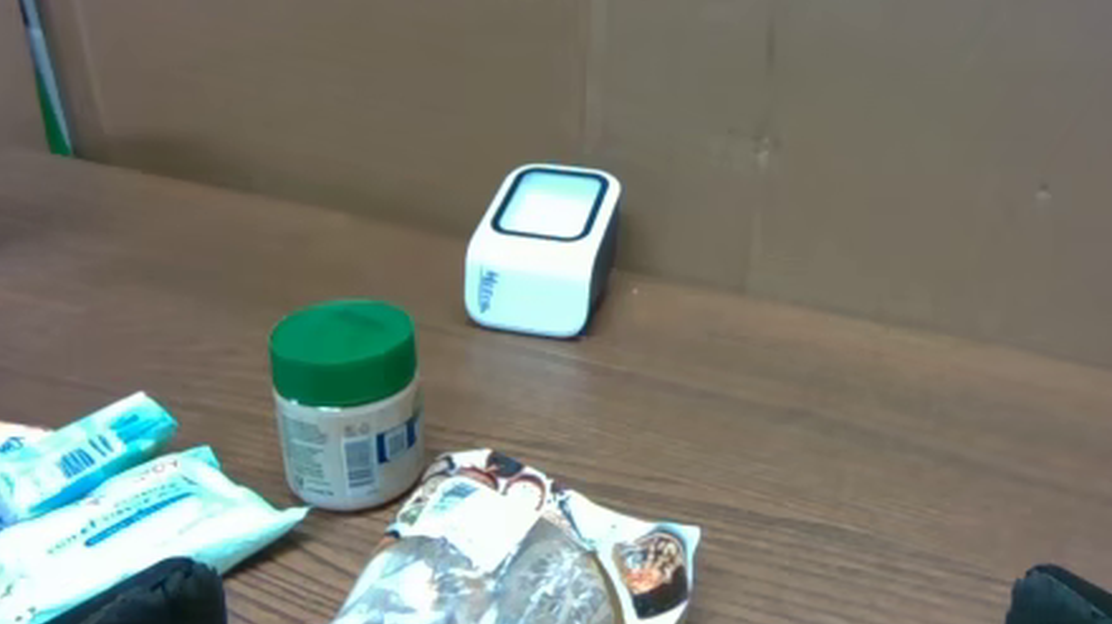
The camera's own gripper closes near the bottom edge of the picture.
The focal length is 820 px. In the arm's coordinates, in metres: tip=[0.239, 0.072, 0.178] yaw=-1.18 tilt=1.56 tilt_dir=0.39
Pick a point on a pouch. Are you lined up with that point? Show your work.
Pouch: pixel (491, 607)
Going straight down, the gripper lands: below the picture
Gap right in the picture ≈ -0.041 m
Gap up in the picture ≈ 0.161 m
Picture right, in the arm's axes = (cos(yaw), sin(yaw)) = (cos(-1.18), sin(-1.18)) = (0.381, -0.925)
Picture up, in the arm's axes = (-sin(yaw), cos(yaw)) = (0.925, 0.381)
Move = gap right × picture right + gap up × picture up = -0.041 × (0.381, -0.925) + 0.161 × (0.925, 0.381) = (0.133, 0.099) m
Goal = tip + move = (0.239, 0.072) + (0.133, 0.099) = (0.372, 0.171) m
Length of the move = √(0.133² + 0.099²) = 0.166 m
Lined up (within 0.02 m)? 0.166 ≥ 0.02, so no
